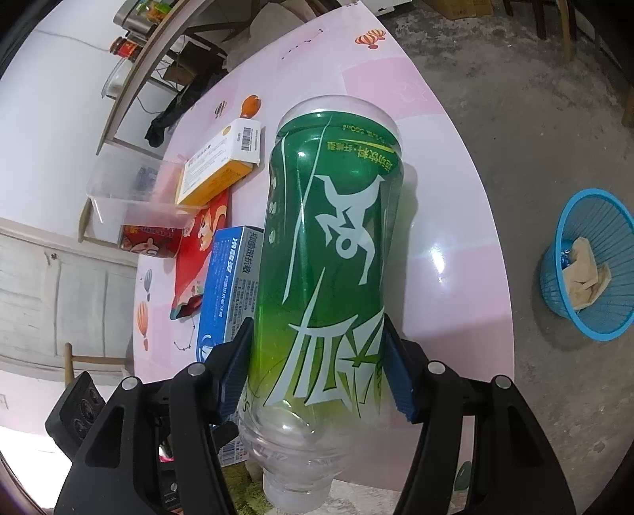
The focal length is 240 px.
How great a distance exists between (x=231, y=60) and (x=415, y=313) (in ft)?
3.95

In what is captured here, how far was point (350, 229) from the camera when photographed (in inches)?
3.65

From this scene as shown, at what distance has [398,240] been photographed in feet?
0.45

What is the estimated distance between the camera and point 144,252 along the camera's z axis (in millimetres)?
272

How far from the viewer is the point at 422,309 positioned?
0.12 m

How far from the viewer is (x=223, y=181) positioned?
239 mm

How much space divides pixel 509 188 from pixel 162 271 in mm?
790

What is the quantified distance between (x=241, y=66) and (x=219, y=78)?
2.254 ft

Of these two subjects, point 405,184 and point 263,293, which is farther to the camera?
point 405,184

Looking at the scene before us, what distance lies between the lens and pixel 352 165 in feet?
0.31

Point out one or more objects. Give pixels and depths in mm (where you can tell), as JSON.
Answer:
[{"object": "blue basket", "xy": [591, 266]}, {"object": "bottle", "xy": [332, 253], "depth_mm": 91}]

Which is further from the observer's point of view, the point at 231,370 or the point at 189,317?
the point at 189,317

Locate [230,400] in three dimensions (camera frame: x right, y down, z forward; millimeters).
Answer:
(-30, 50, 74)

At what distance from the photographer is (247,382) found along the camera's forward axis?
9.7cm

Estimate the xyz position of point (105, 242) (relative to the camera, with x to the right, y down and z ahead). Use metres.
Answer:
(-1.205, -0.116, 1.017)

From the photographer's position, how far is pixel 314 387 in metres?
0.09

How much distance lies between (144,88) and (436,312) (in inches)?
69.35
